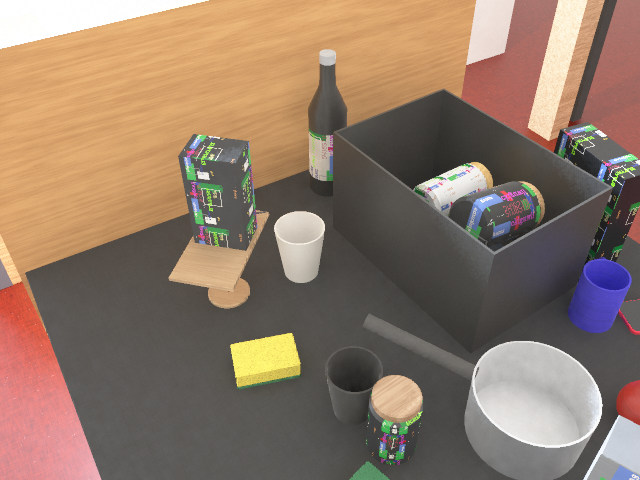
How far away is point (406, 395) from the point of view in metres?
0.83

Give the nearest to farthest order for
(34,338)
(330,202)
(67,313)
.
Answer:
1. (67,313)
2. (330,202)
3. (34,338)

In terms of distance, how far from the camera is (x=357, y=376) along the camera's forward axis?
0.95 metres

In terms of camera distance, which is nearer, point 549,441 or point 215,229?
point 549,441

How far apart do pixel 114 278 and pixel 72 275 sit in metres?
0.08

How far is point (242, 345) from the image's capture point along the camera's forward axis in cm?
100.2

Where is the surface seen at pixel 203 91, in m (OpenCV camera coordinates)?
(-0.210, -0.268, 1.151)

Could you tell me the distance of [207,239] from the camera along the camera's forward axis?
1.04 metres

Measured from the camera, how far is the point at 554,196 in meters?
1.09

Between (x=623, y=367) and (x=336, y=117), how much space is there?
654mm

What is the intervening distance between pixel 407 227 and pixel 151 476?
53.2 cm

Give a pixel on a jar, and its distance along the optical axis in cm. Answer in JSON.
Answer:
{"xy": [394, 419], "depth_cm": 81.0}

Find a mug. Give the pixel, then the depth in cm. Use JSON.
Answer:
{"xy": [596, 301], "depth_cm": 101.3}

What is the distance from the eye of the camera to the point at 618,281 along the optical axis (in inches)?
41.14

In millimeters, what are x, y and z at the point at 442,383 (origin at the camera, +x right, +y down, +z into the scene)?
(189, 222, 987)

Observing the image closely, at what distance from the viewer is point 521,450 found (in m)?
0.82

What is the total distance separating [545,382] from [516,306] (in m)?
0.13

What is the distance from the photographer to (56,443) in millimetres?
1939

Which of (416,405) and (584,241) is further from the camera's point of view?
(584,241)
